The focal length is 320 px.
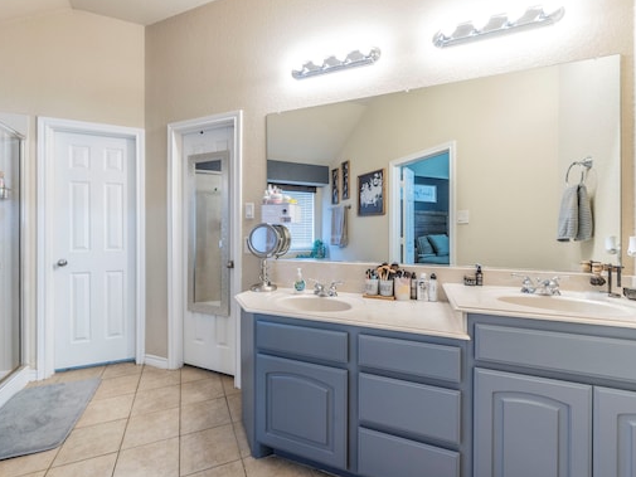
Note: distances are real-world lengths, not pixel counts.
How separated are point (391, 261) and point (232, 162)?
146cm

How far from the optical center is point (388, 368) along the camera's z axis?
1.41m

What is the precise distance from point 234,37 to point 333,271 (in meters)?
1.92

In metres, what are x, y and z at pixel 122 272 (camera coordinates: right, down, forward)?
(-1.75, 0.30, 2.84)

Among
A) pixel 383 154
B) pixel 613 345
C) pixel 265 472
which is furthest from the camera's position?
pixel 383 154

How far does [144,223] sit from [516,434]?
2.90 metres

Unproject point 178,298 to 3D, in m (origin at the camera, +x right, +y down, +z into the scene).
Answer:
(-1.19, 0.51, 2.72)

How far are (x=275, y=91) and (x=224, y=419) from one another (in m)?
2.25

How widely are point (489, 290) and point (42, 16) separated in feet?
12.6

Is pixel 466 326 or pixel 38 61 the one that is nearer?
pixel 466 326

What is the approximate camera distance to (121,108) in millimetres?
2762

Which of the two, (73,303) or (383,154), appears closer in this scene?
(383,154)

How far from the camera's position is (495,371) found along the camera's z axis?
129cm

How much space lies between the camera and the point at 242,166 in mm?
2384

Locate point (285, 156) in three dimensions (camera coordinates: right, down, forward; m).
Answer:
(-0.24, -0.58, 2.29)

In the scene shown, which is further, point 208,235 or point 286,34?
point 208,235

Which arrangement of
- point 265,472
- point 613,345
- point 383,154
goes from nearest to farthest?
point 613,345
point 265,472
point 383,154

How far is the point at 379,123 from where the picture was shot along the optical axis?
2.07m

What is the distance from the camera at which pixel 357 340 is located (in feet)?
4.82

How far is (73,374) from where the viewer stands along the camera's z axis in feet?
8.61

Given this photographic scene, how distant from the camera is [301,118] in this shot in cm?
224

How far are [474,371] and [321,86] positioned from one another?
1894 millimetres

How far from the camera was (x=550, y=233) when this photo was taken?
5.64ft
